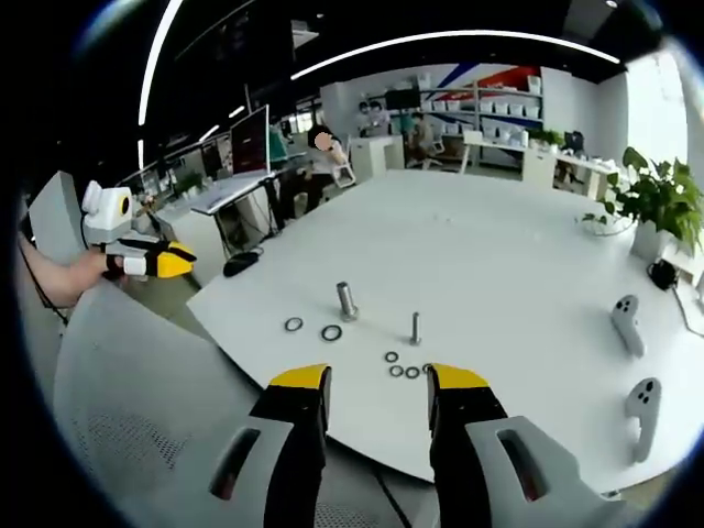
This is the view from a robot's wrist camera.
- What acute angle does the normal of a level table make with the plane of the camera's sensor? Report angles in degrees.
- 33 deg
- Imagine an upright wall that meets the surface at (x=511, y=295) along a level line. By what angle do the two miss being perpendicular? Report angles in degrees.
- 0 deg
